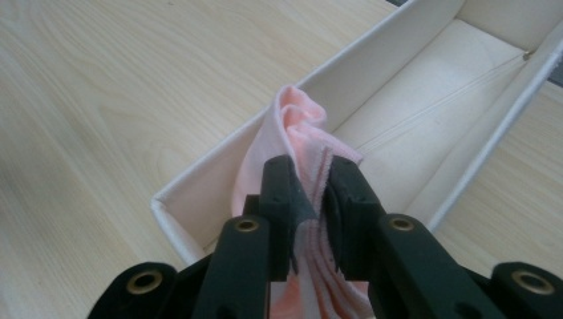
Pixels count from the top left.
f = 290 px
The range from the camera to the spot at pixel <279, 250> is 0.076 m.
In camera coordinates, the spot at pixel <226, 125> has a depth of 0.277 m.
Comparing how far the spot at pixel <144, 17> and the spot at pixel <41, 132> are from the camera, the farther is the spot at pixel <144, 17>.
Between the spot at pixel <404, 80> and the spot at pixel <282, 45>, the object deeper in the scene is the spot at pixel <282, 45>.
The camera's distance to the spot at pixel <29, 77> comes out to 0.308 m.
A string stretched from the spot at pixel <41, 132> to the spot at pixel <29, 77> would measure 0.083 m.
